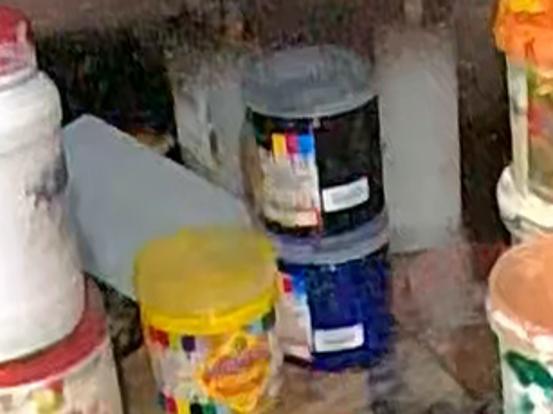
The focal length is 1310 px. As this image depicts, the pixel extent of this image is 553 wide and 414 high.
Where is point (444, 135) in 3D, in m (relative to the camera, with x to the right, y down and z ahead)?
(0.135, -0.057, 1.048)

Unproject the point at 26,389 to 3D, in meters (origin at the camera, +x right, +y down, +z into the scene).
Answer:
(-0.131, 0.096, 0.706)

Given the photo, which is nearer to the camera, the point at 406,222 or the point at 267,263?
the point at 267,263

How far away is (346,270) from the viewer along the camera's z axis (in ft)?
2.948

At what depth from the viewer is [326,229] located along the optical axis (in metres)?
0.896

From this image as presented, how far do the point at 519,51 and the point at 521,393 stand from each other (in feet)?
0.694

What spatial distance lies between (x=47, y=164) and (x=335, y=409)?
332 mm

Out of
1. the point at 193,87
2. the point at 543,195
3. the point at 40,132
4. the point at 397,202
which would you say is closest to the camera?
the point at 40,132

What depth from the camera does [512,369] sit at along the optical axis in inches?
29.05

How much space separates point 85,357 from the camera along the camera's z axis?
71.8cm

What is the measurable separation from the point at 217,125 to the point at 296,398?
229 mm

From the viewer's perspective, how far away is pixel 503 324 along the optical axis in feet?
2.388

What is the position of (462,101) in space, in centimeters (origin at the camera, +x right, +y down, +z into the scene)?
(14.3, -8.1, 99.8)

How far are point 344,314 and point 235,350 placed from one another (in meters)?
0.091

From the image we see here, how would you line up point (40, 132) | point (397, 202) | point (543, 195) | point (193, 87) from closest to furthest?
point (40, 132) < point (543, 195) < point (193, 87) < point (397, 202)

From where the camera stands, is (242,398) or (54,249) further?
(242,398)

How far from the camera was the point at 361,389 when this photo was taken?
92.5cm

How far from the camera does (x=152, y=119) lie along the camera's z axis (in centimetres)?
108.3

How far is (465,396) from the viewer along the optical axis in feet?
2.932

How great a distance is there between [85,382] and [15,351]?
0.051m

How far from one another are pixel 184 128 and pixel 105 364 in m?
0.339

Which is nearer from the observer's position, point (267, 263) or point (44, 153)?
point (44, 153)

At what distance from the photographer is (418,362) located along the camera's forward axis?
3.021ft
